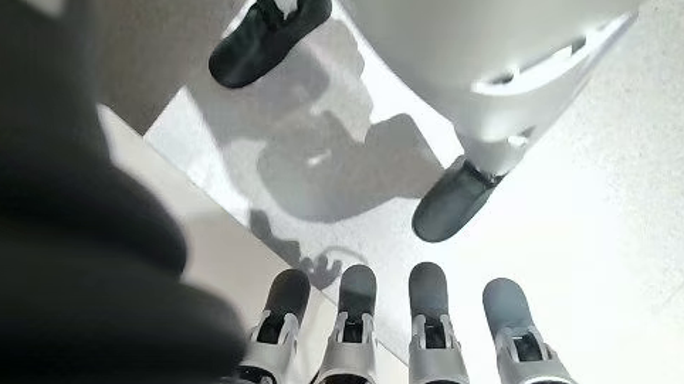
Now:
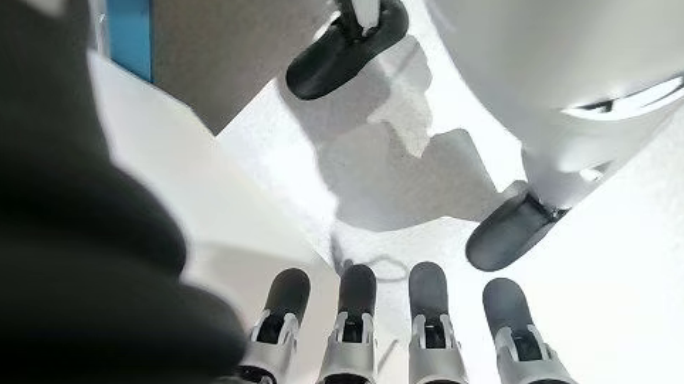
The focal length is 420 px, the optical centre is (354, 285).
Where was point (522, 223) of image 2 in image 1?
[463, 192]
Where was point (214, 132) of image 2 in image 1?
[140, 131]
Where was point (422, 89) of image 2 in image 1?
[355, 71]
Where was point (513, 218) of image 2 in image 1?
[453, 189]
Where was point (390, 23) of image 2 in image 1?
[312, 5]
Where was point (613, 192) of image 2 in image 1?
[544, 152]
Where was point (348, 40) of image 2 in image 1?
[269, 25]
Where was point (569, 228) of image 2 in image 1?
[508, 192]
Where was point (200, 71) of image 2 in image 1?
[117, 69]
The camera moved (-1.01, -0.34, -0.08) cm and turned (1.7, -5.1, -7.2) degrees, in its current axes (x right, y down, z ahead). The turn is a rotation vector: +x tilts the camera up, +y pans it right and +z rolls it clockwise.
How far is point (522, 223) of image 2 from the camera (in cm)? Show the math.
Same point in image 1: (463, 192)
Lens distortion: small
With the camera's turn undone = (463, 192) rotated by (-1.7, 5.1, 7.2) degrees = (514, 220)
Parallax in x = 514 - 522 = -8 px, too small to triangulate
Depth by eye ≈ 45.4 cm
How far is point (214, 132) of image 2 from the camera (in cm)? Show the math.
Same point in image 1: (140, 131)
Lens distortion: small
With the camera's turn undone = (140, 131) rotated by (-1.7, 5.1, 7.2) degrees = (206, 128)
Parallax in x = 206 - 214 = -8 px, too small to triangulate
Depth by eye ≈ 55.9 cm
